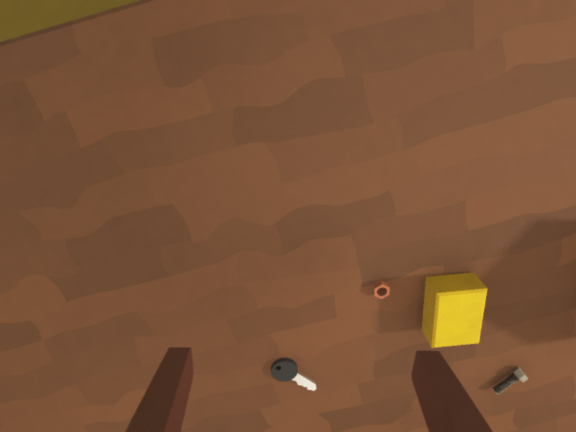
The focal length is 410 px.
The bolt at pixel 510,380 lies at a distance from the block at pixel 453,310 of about 0.100 m.
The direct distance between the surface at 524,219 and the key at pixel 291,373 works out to 0.181 m.
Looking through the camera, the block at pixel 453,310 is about 0.248 m away.
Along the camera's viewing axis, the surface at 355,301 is 0.266 m out.
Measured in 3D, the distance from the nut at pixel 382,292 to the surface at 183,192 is 0.139 m.
